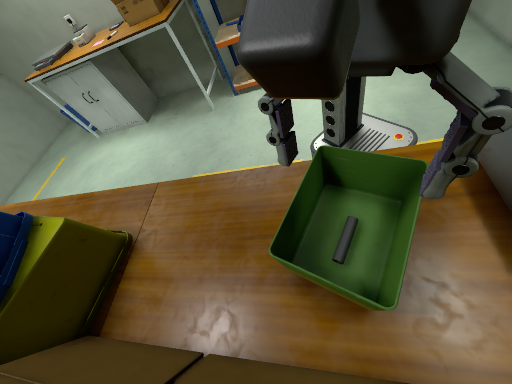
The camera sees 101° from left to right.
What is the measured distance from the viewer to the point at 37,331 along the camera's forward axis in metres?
0.361

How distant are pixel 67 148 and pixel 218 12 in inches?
109.01

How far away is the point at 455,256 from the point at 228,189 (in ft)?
1.368

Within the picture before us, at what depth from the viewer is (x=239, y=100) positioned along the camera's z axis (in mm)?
2261

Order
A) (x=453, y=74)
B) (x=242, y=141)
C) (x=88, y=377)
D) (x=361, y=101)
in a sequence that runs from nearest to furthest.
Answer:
(x=453, y=74) → (x=88, y=377) → (x=361, y=101) → (x=242, y=141)

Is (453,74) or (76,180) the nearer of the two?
(453,74)

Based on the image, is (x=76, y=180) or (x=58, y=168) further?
(x=58, y=168)

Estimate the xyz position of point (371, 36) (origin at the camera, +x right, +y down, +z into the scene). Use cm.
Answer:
(5.1, -6.9, 9.4)

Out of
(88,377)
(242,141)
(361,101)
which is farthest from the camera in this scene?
(242,141)

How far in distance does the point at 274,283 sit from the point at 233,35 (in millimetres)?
2192

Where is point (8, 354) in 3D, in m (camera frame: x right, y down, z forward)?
(-0.387, 0.254, 0.330)

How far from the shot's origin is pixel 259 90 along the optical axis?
2241 millimetres

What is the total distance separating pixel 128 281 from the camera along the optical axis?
1.495ft

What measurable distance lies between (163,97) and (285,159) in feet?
10.694

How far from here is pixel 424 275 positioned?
301mm

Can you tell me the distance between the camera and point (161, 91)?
2.870 m

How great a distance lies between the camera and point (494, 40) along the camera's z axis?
158.6 cm

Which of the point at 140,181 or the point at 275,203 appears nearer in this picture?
the point at 275,203

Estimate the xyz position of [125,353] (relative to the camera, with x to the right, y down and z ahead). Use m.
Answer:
(-0.207, 0.256, 0.334)

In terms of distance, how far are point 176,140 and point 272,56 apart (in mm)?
2406

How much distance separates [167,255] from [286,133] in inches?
15.67

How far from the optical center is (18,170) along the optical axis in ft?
9.468

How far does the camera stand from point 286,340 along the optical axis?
31.2 cm
